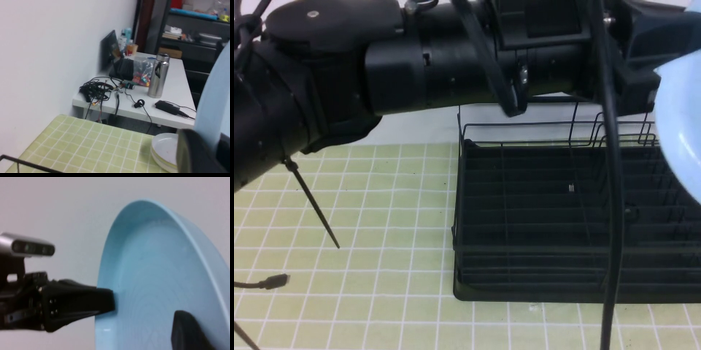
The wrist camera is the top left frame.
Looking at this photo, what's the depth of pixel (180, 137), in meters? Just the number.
0.101
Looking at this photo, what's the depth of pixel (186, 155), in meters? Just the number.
0.084
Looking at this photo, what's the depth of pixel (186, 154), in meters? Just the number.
0.085
